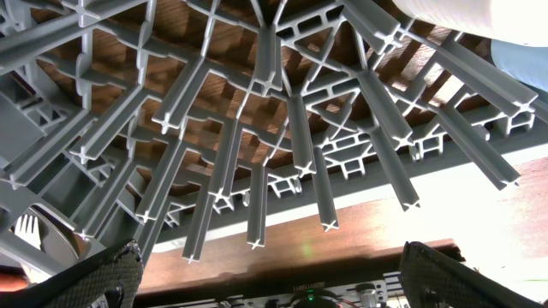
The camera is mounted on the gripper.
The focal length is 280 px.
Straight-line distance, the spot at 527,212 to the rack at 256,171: 32 cm.
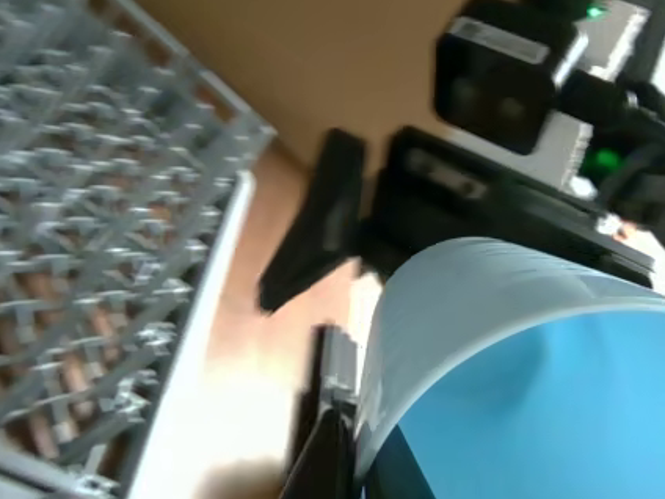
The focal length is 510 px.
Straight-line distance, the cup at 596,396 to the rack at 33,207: 45 cm.
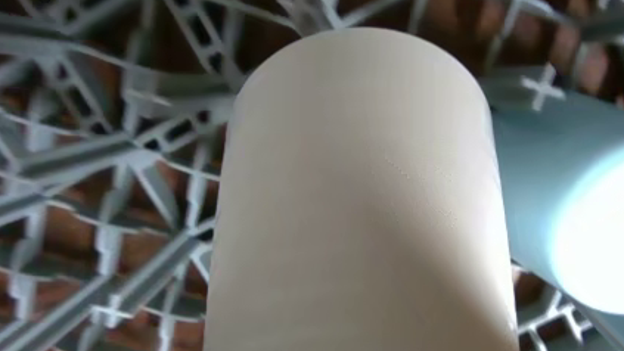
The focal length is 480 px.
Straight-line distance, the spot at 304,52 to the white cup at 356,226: 4 cm.
